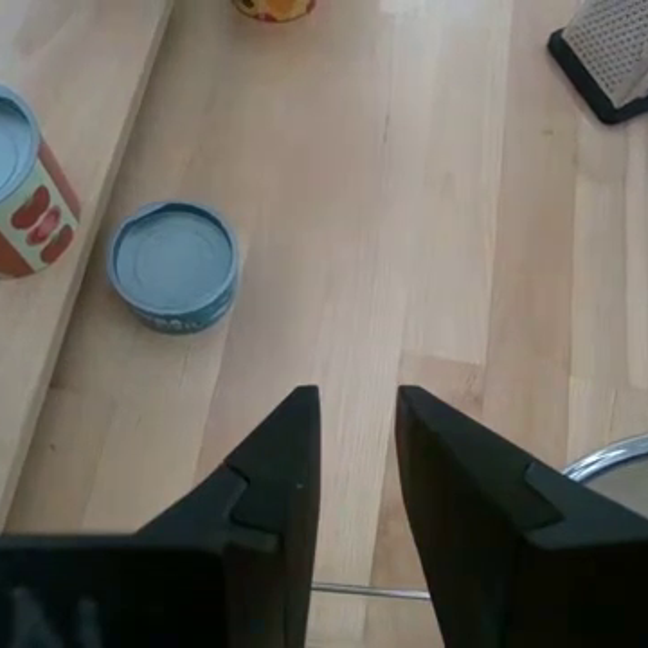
- the small teal can at (173,251) width estimate (metres): 0.065
- distance between the box grater at (641,51) and the small teal can at (173,251) (metres): 0.293
